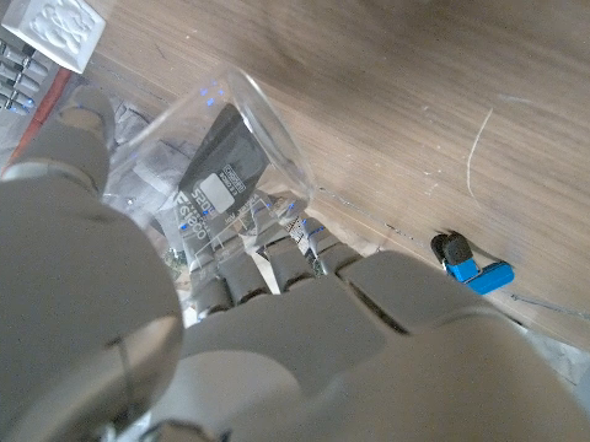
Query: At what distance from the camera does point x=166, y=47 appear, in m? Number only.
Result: 0.229
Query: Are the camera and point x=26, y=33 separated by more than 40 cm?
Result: Nope
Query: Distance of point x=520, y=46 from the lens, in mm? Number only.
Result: 99
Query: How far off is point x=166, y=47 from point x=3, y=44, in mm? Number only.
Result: 304
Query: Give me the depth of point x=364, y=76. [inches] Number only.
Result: 5.7
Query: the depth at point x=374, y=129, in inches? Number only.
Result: 7.5
